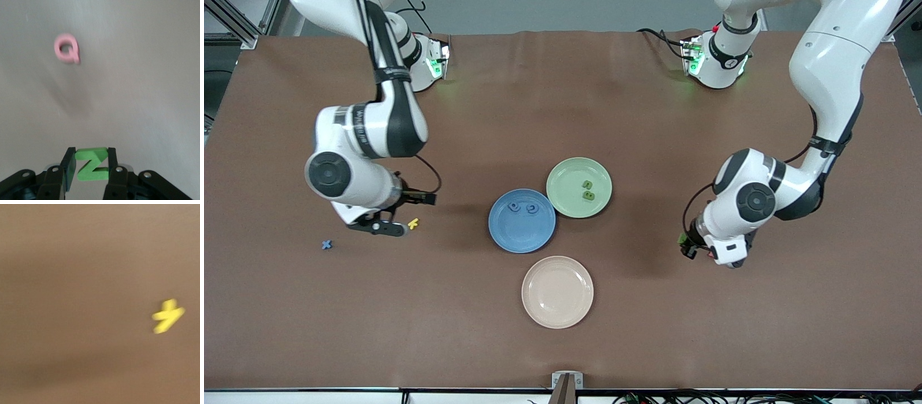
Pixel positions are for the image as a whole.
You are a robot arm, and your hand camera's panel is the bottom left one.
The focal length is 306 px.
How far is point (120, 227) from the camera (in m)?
0.295
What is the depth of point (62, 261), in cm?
30.1
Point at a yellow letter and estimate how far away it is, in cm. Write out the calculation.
Location: (168, 316)
Edge pixels: (153, 327), (177, 304)
Size in pixels = sqrt((177 - 153)^2 + (327 - 304)^2) = 33 px
Real size: about 3.7 cm
Depth = focal length * real size / size in pixels = 306 * 3.7 / 33 = 34.3 cm
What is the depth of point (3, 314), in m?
0.313
